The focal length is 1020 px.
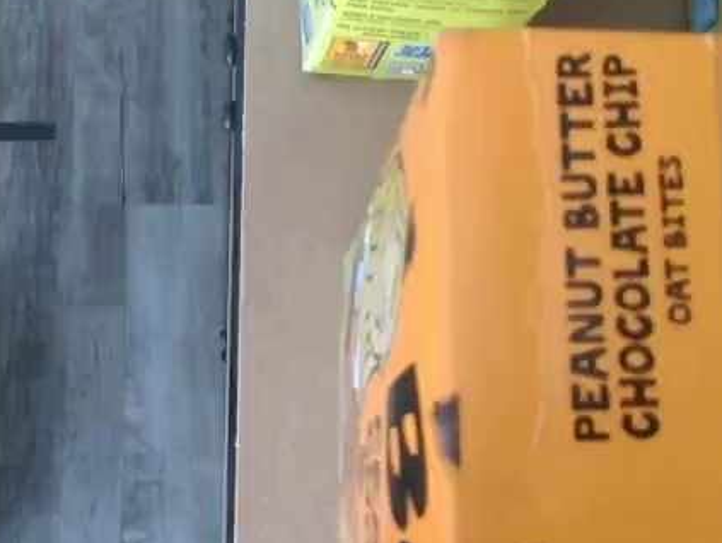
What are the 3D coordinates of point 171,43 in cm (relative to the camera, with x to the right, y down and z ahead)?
(-18.8, -22.6, 101.7)

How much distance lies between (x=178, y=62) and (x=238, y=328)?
0.795 m

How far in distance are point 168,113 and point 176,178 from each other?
2.61 inches

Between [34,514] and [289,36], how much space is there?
0.756 meters

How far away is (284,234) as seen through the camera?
0.878 feet

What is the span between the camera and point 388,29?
244mm

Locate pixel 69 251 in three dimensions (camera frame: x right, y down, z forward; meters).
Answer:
(-0.277, -0.019, 0.969)

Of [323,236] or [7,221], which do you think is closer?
[323,236]

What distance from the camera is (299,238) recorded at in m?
0.268

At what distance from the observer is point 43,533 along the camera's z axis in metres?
0.921

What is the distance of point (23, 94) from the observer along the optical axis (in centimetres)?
99.4

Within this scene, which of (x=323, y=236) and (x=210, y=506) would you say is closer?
(x=323, y=236)

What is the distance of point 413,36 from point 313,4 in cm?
2.7

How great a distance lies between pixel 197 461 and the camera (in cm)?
94.3

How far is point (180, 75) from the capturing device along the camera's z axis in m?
1.011

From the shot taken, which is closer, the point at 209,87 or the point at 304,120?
the point at 304,120

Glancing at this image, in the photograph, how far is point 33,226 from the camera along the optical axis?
3.186 feet

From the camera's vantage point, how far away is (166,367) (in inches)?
37.66

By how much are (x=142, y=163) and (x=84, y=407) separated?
23.9cm

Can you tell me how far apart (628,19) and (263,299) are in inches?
5.09

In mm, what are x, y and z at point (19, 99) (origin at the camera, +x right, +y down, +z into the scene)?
(-332, -167, 993)
